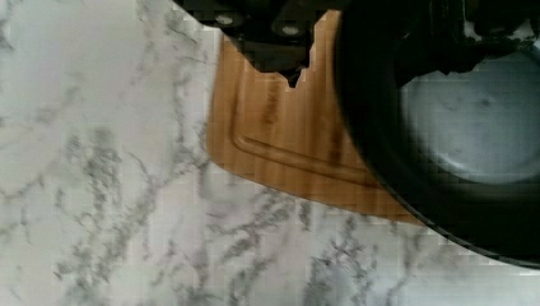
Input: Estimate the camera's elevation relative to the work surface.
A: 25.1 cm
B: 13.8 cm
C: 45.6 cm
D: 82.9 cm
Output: A
